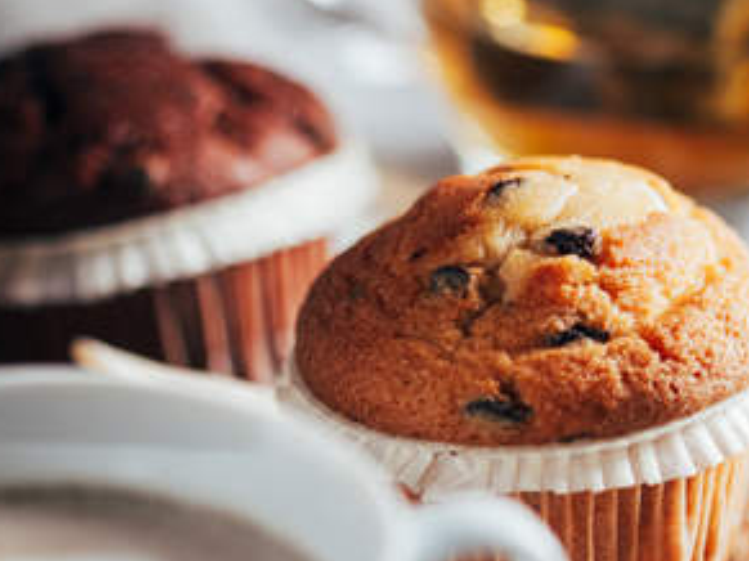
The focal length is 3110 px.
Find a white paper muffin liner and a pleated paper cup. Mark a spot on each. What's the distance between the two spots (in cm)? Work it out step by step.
White paper muffin liner: pixel (580, 456), depth ~ 45.5 cm
Pleated paper cup: pixel (598, 500), depth ~ 46.4 cm
Gap across the image ~ 0.7 cm
Depth gap = 46.4 - 45.5 = 0.9 cm
Distance = sqrt(gap across the image**2 + depth gap**2) = sqrt(0.7**2 + 0.9**2) = 1.1 cm
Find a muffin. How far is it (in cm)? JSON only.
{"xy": [559, 374], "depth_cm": 45.6}
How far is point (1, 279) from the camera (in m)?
0.560
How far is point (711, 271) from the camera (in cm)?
47.2
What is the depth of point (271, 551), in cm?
38.3
